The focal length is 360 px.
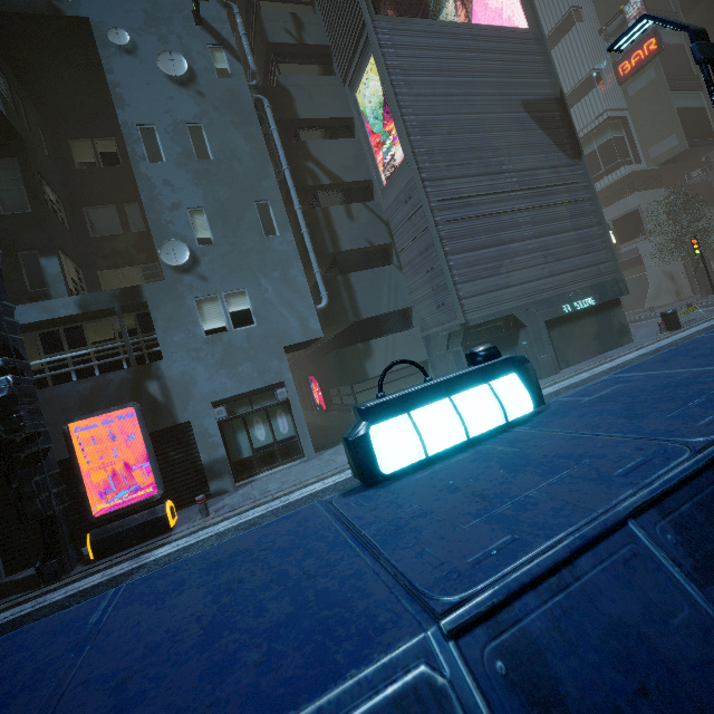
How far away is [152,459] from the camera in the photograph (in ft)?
30.0

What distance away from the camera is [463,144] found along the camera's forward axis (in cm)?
1427

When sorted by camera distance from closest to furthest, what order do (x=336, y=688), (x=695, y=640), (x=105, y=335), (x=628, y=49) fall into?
(x=336, y=688) → (x=695, y=640) → (x=105, y=335) → (x=628, y=49)

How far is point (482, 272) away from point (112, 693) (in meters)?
14.5

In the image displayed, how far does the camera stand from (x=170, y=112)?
12086mm

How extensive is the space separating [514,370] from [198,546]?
7.86 metres

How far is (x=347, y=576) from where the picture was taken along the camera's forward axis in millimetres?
1143

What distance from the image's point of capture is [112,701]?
907 millimetres

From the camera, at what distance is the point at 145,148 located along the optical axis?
38.8 feet

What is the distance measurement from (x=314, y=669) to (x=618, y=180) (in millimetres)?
42402

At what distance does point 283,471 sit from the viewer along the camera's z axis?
11773mm

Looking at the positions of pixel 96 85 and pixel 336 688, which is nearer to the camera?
pixel 336 688

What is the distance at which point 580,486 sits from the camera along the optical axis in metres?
1.25

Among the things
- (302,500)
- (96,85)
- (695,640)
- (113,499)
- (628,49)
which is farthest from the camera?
(628,49)

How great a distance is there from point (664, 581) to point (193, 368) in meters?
12.0

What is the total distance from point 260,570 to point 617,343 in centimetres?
1917

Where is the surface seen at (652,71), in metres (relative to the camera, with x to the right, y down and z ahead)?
(25.07, -24.22, 30.33)

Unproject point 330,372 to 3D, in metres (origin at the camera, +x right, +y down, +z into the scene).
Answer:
(-1.19, 0.68, 16.14)

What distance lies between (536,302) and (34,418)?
16471 millimetres

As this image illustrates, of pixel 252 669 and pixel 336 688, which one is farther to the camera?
pixel 252 669

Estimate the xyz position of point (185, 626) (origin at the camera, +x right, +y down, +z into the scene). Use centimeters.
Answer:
(-54, 86, 114)

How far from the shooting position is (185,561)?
65.0 inches

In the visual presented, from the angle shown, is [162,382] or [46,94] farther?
[46,94]
